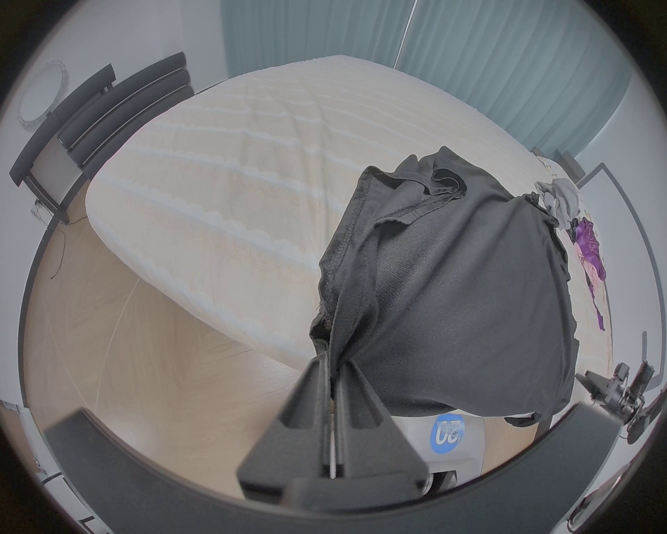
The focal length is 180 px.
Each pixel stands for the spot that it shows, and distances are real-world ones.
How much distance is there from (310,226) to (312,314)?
8.3 centimetres

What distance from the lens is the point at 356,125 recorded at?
261 mm

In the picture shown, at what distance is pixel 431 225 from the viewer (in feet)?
0.581

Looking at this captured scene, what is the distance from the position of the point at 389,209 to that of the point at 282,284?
12.6 cm

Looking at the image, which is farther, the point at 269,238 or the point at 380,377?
the point at 269,238

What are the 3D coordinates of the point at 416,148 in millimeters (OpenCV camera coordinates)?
(146, -206, 263)

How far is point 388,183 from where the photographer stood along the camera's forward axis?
0.203 metres

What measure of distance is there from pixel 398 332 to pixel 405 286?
4.0cm

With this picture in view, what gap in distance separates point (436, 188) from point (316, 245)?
0.174m

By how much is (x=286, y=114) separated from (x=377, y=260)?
299mm

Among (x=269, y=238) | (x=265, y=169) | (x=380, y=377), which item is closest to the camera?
(x=380, y=377)

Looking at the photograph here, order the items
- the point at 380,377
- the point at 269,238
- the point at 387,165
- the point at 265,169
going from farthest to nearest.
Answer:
the point at 387,165 > the point at 265,169 > the point at 269,238 > the point at 380,377

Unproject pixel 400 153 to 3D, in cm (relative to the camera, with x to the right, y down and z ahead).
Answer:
(10.8, -18.1, 24.8)

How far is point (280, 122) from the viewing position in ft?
0.772

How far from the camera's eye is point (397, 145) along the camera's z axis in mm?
257

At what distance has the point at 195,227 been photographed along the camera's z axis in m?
0.153

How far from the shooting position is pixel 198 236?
0.151 m

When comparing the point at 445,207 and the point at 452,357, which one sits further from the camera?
the point at 445,207

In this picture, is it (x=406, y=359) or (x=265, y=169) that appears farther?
(x=265, y=169)

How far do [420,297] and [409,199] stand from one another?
4.11 inches

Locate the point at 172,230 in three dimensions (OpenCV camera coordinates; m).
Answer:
(-0.169, -0.038, 0.148)

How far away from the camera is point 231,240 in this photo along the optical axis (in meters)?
0.155

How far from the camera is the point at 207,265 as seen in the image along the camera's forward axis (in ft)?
0.472
